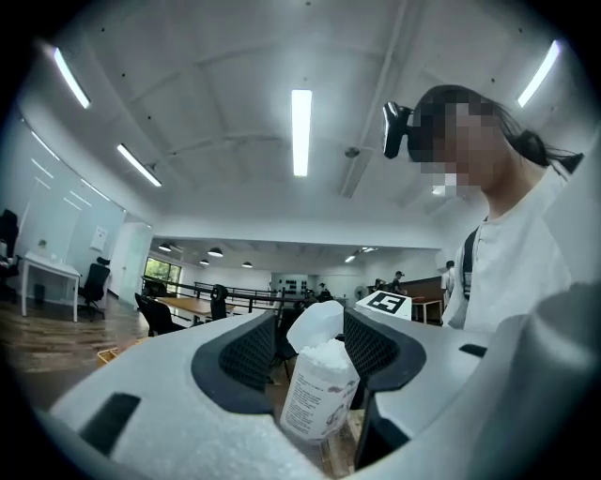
Report the depth value at pixel (x=210, y=146). I need it in cm. Tell me briefly.
214 cm from the camera.
Checking: how far is pixel (x=324, y=196) from my camera right now? I need it in cm. Answer in a sentence.
I'd say 327 cm.
distance camera pixel (x=364, y=194)
I need it in cm. Answer in a sentence.
That's 335 cm.
Let me know the depth of pixel (x=195, y=225). I need it in cm. Tell me briefly.
Maybe 296 cm.
How far is pixel (x=364, y=194) from pixel (x=324, y=196)? I need it in cm. Answer in a sentence.
I get 106 cm.
